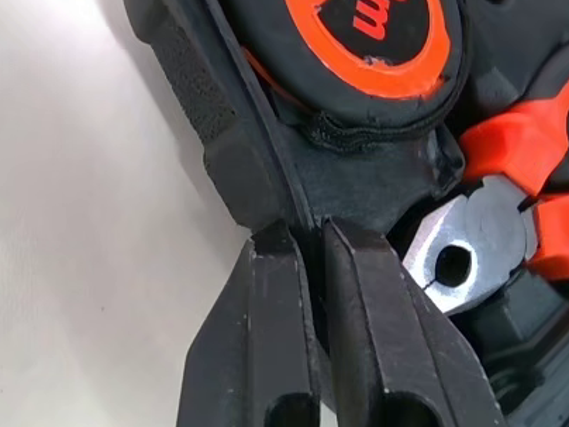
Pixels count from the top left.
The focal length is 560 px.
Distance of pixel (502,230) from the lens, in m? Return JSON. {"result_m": 0.122}
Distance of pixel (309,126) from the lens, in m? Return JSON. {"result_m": 0.101}
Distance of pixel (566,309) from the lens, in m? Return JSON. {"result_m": 0.126}
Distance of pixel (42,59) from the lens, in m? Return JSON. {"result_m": 0.116}
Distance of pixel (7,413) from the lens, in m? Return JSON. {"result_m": 0.104}
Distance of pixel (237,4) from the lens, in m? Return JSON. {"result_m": 0.096}
